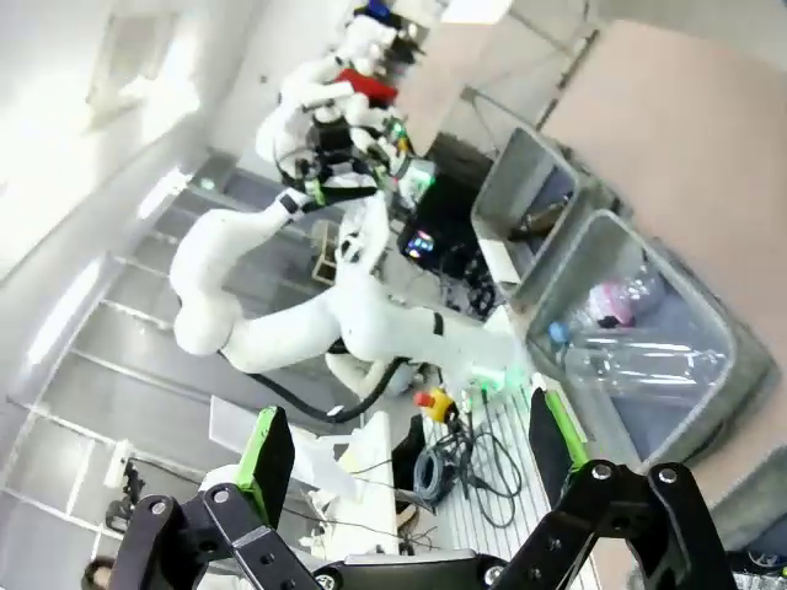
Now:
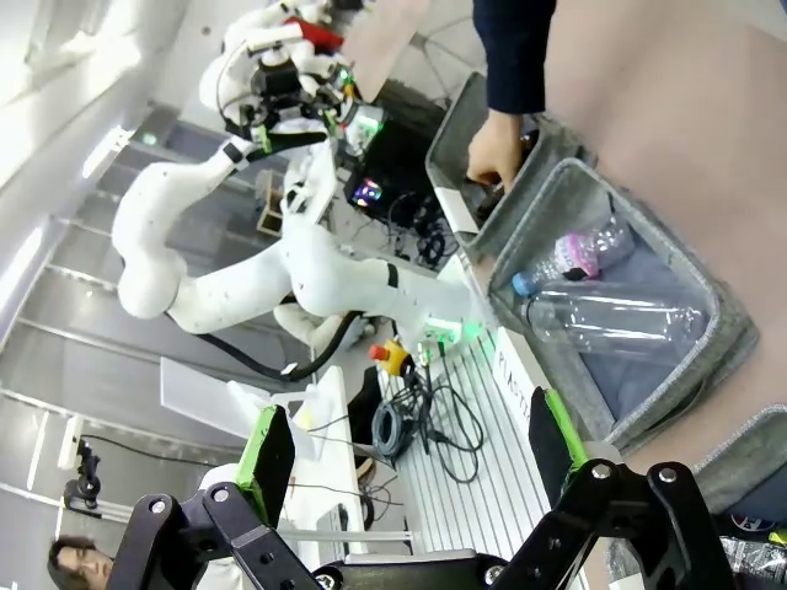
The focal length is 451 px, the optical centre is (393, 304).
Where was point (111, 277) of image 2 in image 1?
[165, 316]
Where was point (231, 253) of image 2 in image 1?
[286, 299]
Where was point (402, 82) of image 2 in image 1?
[455, 136]
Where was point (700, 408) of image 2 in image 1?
[723, 448]
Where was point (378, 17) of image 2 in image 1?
[429, 71]
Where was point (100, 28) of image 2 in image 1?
[159, 74]
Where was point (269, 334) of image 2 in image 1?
[321, 381]
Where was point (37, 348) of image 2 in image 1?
[87, 379]
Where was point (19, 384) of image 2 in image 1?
[66, 411]
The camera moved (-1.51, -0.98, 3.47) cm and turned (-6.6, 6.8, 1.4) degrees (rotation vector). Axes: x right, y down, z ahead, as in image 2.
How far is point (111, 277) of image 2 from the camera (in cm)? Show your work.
Same point in image 1: (165, 316)
Lens distortion: too large to triangulate
Estimated depth ≈ 286.1 cm
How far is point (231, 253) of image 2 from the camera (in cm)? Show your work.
Same point in image 1: (286, 299)
Lens distortion: small
Corrected for the turn = (286, 299) rotated by (6.6, -6.8, -1.4) degrees = (226, 249)
Disparity in x = 226 − 231 = -5 px, too small to triangulate
Estimated depth ≈ 388.6 cm
